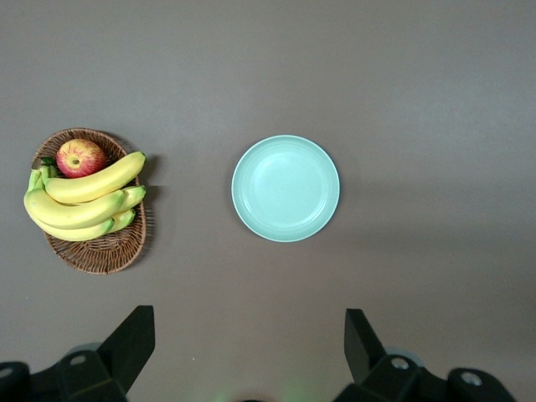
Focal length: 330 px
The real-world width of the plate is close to 20 centimeters.
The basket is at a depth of 64 centimeters.
